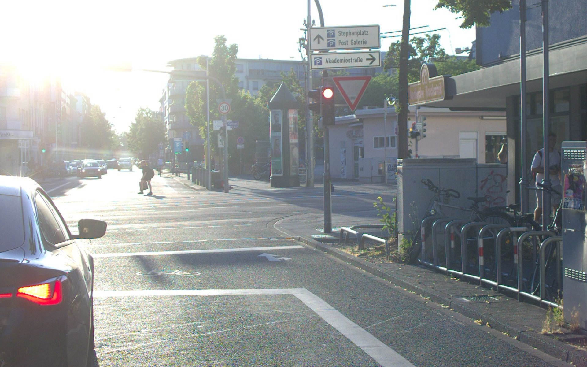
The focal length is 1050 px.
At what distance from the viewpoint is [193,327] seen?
32.2 ft

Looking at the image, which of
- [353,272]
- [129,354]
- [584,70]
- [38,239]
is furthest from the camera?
[584,70]

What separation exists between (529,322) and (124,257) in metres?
8.65

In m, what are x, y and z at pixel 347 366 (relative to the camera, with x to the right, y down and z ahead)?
(0.43, 1.41, 8.00)

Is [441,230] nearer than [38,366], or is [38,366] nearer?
[38,366]

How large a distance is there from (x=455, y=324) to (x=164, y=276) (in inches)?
204

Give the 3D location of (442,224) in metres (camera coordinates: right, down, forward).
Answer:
(2.18, 0.64, 15.09)

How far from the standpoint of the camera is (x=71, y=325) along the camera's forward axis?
4.94 m

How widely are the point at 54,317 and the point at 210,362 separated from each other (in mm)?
3343

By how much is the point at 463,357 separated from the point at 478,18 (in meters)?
10.5

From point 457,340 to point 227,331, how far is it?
207 centimetres

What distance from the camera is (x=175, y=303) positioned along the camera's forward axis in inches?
459

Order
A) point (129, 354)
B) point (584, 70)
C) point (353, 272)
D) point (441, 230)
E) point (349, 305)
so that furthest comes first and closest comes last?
1. point (584, 70)
2. point (353, 272)
3. point (441, 230)
4. point (349, 305)
5. point (129, 354)

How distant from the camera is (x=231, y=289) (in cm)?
1289

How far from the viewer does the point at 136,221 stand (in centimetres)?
2678

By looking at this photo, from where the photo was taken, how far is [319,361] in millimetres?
8258

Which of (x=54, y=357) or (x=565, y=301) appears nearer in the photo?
(x=54, y=357)

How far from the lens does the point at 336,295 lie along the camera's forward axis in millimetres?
12248

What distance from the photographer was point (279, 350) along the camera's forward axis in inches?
340

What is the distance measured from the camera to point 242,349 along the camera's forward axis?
28.3 feet

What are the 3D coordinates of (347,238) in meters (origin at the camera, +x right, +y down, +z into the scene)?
(1.08, 1.13, 20.19)

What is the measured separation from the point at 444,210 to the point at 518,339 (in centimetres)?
565

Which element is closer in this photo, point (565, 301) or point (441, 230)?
point (565, 301)
